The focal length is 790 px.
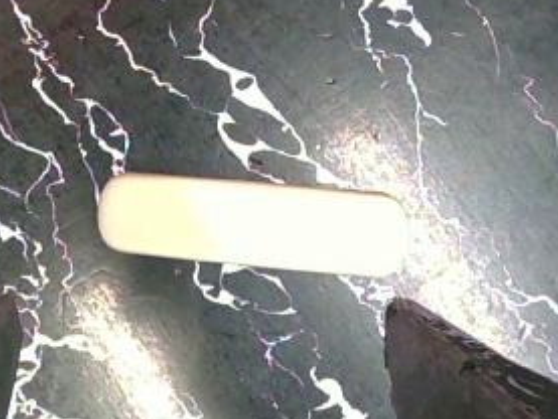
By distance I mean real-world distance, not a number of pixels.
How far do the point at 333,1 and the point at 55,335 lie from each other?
0.170 metres

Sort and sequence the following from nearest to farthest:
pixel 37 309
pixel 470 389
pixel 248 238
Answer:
pixel 470 389, pixel 248 238, pixel 37 309

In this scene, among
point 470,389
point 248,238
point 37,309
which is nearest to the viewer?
point 470,389

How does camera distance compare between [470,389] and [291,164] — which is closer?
[470,389]

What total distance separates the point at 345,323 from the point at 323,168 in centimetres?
6.1

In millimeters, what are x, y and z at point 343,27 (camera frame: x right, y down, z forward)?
(25, -71, 309)

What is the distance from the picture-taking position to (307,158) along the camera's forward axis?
1.014 feet

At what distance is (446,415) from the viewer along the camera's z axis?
0.375 ft

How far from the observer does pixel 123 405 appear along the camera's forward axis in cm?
30.4

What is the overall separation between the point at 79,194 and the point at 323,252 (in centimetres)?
10.4

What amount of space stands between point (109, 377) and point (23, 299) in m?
0.046

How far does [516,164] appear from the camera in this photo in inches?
12.43

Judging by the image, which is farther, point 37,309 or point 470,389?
point 37,309

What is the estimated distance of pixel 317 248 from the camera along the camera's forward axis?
10.11 inches

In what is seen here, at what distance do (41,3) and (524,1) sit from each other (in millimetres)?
189

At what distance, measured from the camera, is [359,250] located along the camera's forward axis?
256mm

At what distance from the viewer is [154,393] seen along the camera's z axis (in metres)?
0.305

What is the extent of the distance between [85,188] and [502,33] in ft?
0.569

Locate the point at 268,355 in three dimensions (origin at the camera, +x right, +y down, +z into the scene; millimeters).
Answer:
(-4, 57, 309)

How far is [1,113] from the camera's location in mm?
299

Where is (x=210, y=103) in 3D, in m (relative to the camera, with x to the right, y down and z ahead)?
(-0.027, -0.041, 0.306)

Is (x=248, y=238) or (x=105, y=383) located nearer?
(x=248, y=238)

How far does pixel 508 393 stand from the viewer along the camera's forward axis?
0.099 metres
